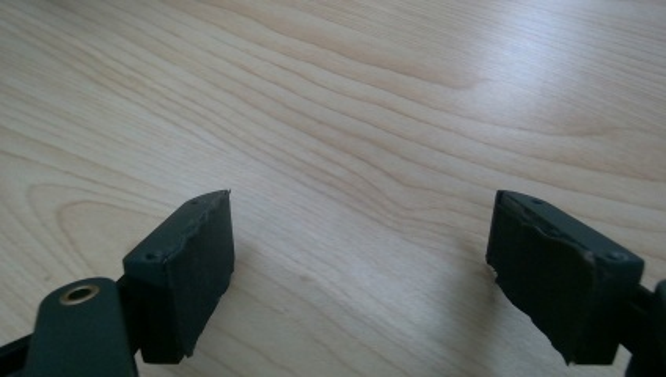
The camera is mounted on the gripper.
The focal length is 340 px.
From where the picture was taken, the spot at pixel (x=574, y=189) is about 11.8cm away.
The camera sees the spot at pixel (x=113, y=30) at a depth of 15.7cm.
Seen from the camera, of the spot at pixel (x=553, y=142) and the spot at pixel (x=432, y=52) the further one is the spot at pixel (x=432, y=52).
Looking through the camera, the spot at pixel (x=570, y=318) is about 6.4cm away.
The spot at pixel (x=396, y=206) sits 11.4cm from the camera.
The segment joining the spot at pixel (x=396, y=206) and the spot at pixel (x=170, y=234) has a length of 7.1cm.
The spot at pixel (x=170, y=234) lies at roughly 6.7cm from the camera.
